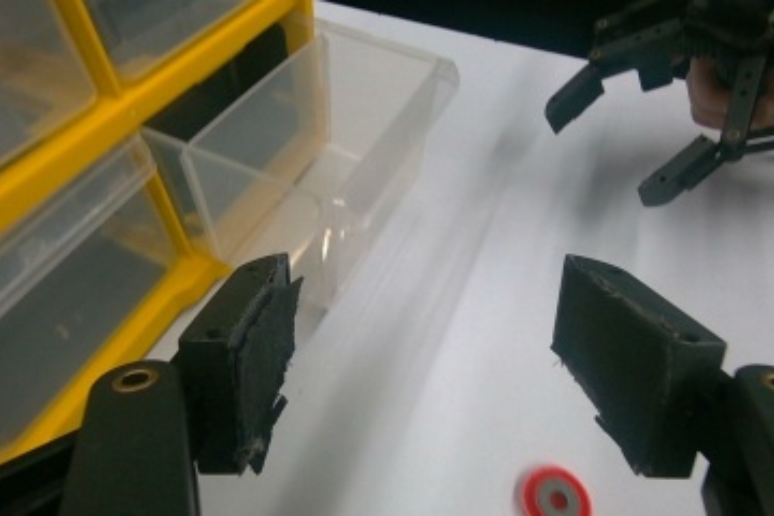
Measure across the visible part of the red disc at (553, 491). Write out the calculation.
Real size ~ 2.7 cm
Endpoints: (523, 491), (585, 491)
Apparent size = 585 - 523 = 62 px
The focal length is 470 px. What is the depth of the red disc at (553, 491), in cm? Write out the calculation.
Depth = focal length * real size / apparent size = 470 * 2.7 / 62 = 20.5 cm
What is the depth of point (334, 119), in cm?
31.3
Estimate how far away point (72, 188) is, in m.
0.167
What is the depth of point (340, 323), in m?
0.255
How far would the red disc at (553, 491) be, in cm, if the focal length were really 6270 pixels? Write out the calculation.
Depth = focal length * real size / apparent size = 6270 * 2.7 / 62 = 273.0 cm
